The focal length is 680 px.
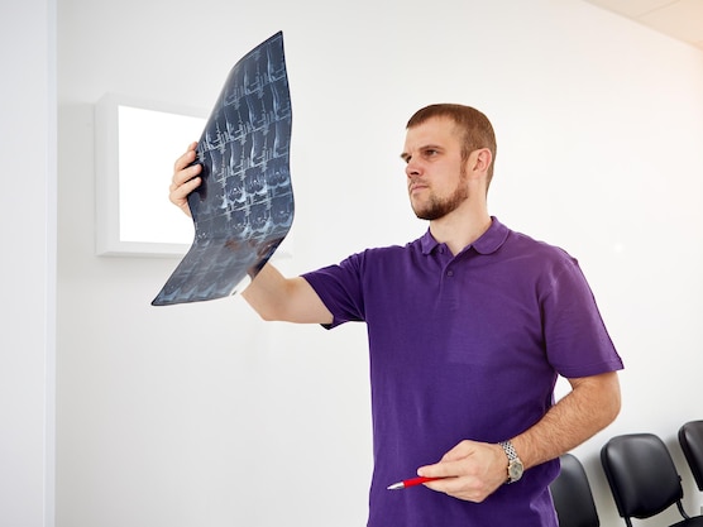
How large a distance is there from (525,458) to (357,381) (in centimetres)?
113

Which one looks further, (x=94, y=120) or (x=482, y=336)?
(x=94, y=120)

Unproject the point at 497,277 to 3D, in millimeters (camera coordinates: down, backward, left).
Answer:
(33, -1605, -343)

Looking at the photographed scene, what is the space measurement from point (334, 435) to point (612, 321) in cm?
180

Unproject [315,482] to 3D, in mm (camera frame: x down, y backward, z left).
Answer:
(746, -2316, 123)

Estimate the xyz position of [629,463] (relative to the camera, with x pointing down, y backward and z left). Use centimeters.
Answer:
(95, -326, -132)

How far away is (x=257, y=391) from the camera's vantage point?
7.16 ft

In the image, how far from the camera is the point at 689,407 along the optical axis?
391 cm

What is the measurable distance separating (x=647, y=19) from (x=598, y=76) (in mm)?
550

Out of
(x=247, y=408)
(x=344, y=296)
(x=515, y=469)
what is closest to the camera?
(x=515, y=469)

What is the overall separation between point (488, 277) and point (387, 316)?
26 cm

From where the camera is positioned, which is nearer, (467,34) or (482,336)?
(482,336)

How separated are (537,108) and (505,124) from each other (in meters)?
0.28

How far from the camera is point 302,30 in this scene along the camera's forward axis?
7.80 feet

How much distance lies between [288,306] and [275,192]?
0.82 meters

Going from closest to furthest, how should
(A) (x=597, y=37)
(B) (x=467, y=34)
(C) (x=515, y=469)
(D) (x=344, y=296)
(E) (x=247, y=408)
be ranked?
(C) (x=515, y=469)
(D) (x=344, y=296)
(E) (x=247, y=408)
(B) (x=467, y=34)
(A) (x=597, y=37)

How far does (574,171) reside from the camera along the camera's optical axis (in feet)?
11.3

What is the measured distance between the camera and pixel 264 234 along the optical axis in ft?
2.73

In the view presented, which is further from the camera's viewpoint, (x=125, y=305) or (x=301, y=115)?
(x=301, y=115)

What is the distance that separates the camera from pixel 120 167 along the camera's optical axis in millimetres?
1884

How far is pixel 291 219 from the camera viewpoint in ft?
2.62

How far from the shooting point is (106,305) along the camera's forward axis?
189 centimetres

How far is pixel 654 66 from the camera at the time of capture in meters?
3.95
